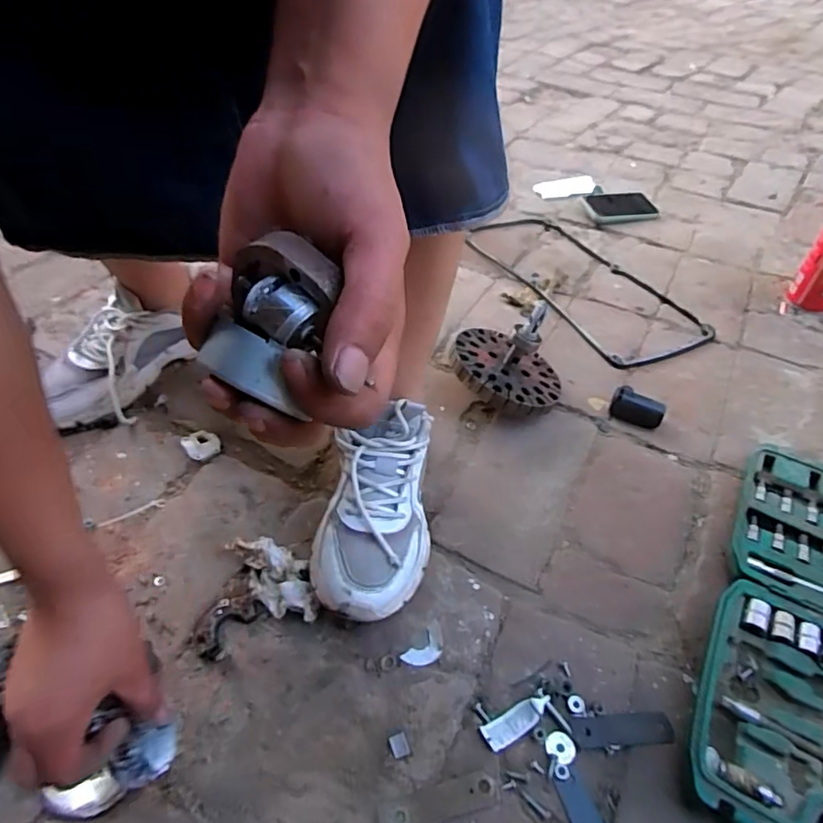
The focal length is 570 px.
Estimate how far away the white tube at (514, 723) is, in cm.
44.5
